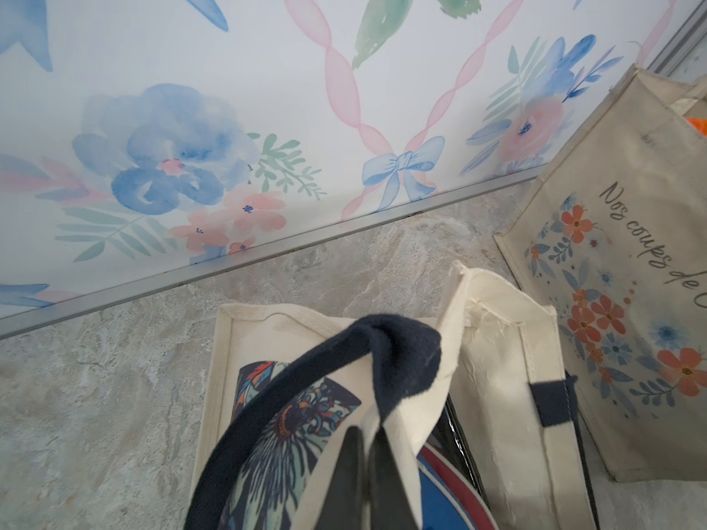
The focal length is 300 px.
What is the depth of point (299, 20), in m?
0.262
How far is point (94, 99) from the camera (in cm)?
24.1
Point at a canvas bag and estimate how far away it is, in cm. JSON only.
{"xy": [650, 236], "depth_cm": 28.0}
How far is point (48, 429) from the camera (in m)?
0.297
